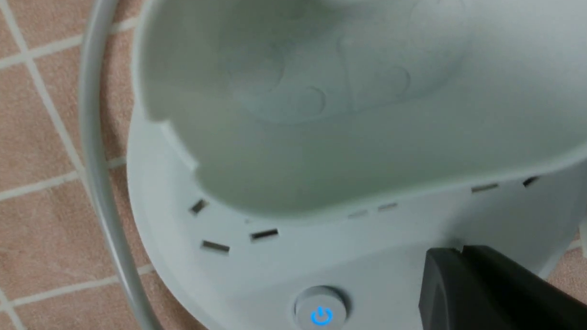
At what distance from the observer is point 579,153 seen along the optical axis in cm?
6.1

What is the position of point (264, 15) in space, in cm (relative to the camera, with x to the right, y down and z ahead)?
(-0.7, -3.7, 10.9)

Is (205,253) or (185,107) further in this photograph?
(205,253)

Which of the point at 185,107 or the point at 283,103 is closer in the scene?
the point at 185,107

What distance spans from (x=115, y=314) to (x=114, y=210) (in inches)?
1.82

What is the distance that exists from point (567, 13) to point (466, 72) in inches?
1.38

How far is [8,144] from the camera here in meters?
0.143

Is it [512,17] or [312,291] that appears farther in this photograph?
[312,291]

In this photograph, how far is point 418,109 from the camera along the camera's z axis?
110 mm

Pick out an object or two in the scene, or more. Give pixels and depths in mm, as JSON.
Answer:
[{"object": "cup", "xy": [324, 113], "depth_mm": 116}]

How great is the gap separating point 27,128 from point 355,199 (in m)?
0.125

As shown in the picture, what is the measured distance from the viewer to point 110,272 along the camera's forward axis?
0.158 meters

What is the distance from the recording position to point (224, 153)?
2.92 inches

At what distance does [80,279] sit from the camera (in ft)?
0.521

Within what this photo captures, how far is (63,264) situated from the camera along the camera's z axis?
0.157 metres

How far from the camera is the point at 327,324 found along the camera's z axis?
0.427 feet

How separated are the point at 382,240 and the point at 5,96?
0.412 ft

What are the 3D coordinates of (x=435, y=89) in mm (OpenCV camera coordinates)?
(38, -20, 115)
